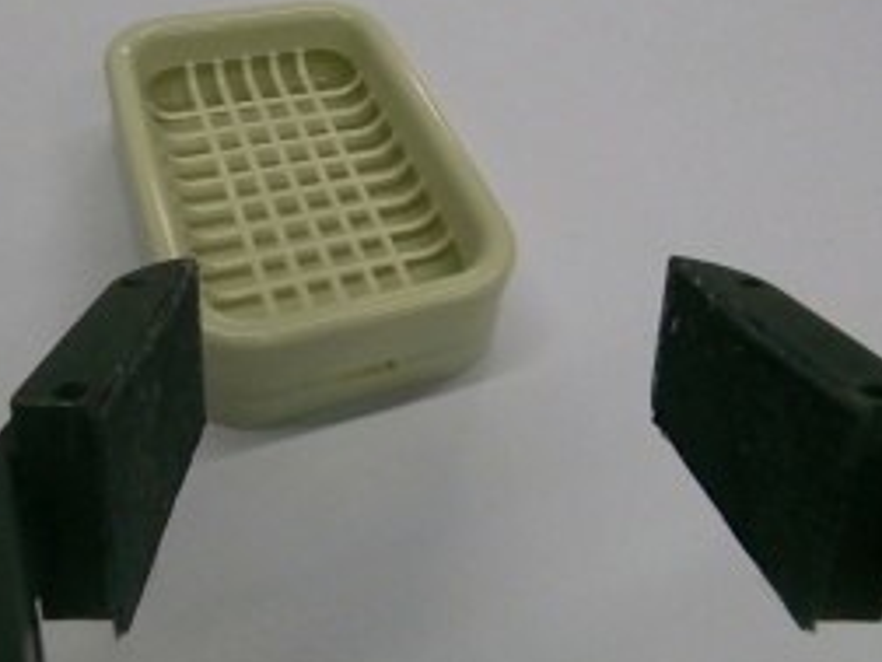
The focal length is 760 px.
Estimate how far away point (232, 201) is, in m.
0.20
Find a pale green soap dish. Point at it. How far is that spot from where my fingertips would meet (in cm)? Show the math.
Where the fingertips would meet: at (415, 317), depth ≈ 11.4 cm
Pale green soap dish: at (306, 176), depth ≈ 21.4 cm
Ahead = object depth - fingertip depth = 21.4 - 11.4 = 10.0 cm
Right of the fingertips ≈ -2.2 cm
Down from the fingertips ≈ -3.3 cm
Total distance = √(ahead² + right² + down²) = √(10.0² + (-2.2)² + (-3.3)²) = 10.8 cm
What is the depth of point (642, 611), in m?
0.16
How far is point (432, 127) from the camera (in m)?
0.20
